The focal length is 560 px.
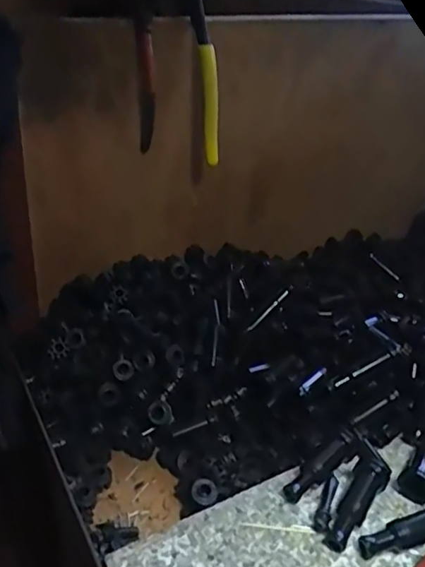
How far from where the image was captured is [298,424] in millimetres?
447

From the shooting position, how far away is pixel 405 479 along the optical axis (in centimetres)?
40.9

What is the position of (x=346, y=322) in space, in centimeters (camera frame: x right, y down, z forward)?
(12.1, 3.5, 51.6)

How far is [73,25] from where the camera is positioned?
1.324 ft

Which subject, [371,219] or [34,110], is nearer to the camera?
[34,110]

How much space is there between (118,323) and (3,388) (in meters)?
0.111

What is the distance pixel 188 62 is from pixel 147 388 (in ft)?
0.942

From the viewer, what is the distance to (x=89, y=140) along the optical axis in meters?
0.466

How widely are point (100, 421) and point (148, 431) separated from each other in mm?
40

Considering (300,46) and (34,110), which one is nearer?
(34,110)

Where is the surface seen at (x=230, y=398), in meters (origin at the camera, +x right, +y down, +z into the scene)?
(0.015, 0.097, 0.480)

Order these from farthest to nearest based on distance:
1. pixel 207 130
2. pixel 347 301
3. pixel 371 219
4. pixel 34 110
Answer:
1. pixel 371 219
2. pixel 347 301
3. pixel 207 130
4. pixel 34 110

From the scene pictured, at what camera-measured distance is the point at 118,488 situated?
1.398 ft

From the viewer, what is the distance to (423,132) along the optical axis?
0.730 m

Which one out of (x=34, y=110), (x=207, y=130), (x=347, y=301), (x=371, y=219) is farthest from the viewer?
(x=371, y=219)

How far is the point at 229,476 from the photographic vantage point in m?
0.424

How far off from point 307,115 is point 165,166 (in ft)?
0.612

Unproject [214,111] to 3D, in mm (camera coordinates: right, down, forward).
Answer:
(2, -155, 501)

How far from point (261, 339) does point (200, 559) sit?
196mm

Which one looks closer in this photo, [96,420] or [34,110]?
[34,110]

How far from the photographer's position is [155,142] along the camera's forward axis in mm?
511

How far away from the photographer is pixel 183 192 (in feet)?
1.858

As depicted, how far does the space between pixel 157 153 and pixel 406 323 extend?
10.95 inches
